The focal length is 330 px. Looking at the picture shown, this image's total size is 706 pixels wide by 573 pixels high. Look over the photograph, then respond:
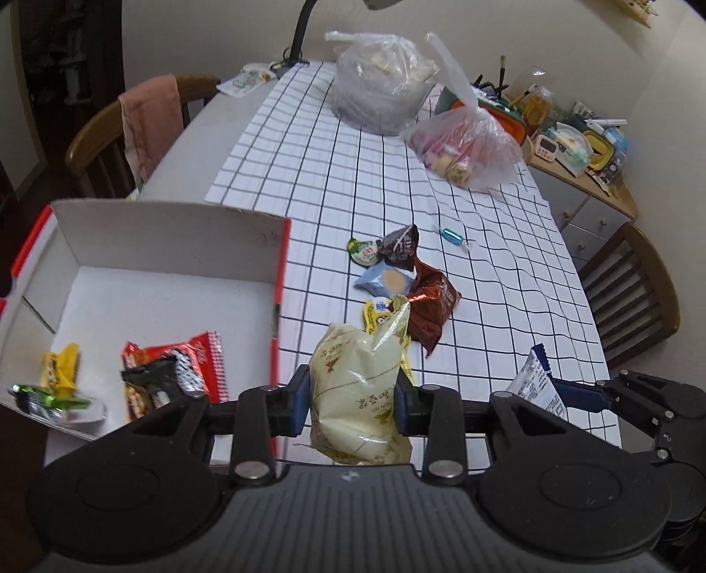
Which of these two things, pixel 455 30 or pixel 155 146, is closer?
pixel 155 146

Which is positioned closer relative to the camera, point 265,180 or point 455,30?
point 265,180

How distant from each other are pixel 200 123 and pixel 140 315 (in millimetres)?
421

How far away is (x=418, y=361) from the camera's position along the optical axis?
14.58 inches

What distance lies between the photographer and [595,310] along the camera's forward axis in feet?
3.297

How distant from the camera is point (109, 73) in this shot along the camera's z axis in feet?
5.160

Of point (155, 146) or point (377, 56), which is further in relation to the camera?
point (155, 146)

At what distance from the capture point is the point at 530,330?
438 millimetres

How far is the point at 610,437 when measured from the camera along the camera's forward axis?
0.364m

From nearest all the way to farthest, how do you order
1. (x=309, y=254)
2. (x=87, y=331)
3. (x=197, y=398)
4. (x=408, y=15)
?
1. (x=197, y=398)
2. (x=87, y=331)
3. (x=309, y=254)
4. (x=408, y=15)

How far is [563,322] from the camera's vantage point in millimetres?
460

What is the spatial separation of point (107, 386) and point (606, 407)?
1.422ft

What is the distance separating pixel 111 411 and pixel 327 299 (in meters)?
0.275

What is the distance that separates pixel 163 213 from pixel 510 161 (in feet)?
1.895

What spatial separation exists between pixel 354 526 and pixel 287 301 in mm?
337

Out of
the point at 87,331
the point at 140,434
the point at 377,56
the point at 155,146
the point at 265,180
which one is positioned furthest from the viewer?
the point at 155,146

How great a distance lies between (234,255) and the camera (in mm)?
334

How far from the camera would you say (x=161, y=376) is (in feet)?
0.794

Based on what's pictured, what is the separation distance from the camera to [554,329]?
447 mm

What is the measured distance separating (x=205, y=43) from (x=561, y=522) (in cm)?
116.6

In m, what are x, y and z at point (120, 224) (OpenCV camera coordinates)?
(-0.240, -0.073, 0.280)

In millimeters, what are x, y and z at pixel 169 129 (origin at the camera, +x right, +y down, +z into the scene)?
(-428, -392, 631)

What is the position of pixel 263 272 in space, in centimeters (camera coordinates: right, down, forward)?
(-9.5, -2.4, 35.9)
